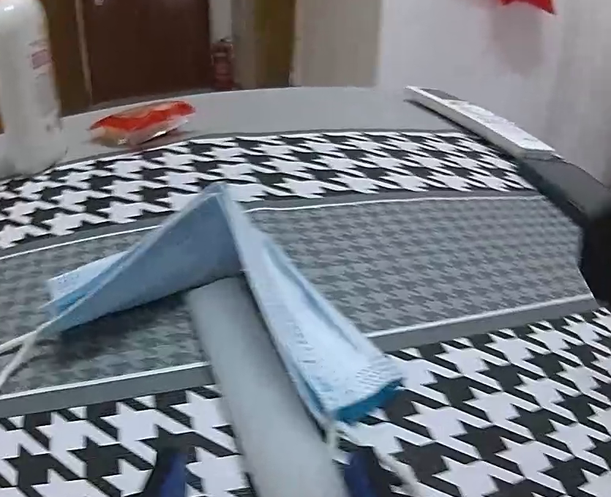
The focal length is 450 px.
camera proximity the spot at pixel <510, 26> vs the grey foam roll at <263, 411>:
grey foam roll at <263, 411>
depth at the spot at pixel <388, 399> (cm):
13.9
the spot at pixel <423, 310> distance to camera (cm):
17.8
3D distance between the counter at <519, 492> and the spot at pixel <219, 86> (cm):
369.2
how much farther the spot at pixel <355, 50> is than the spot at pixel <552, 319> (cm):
119.1
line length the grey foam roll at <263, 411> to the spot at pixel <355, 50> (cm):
144.2
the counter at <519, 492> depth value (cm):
11.0
